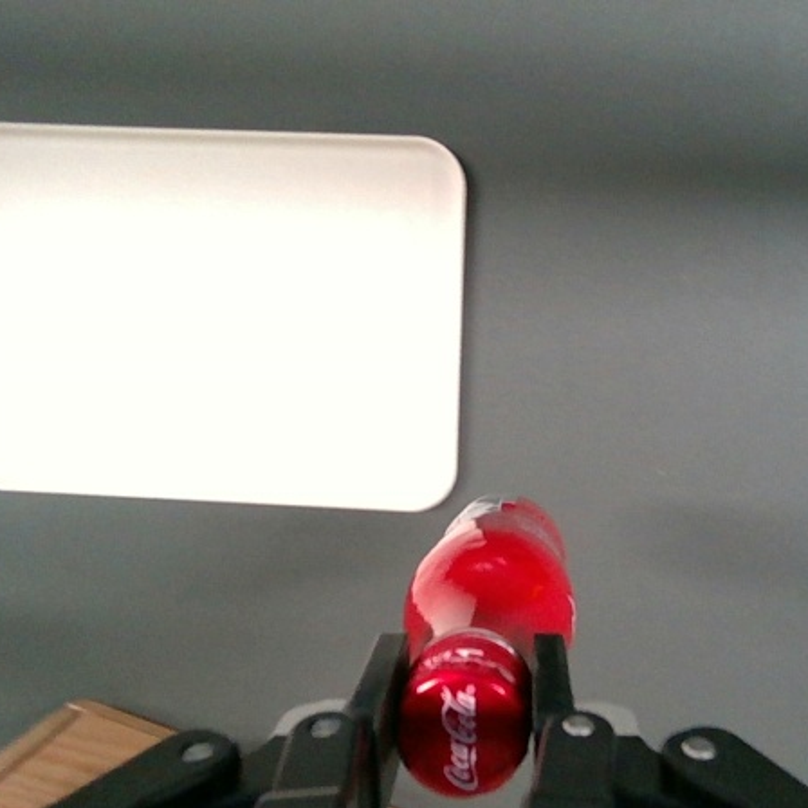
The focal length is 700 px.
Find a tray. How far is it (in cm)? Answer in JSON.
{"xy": [208, 316], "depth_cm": 51.1}
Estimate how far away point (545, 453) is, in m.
0.518
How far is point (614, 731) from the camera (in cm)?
10.7
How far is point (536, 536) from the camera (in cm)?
20.8
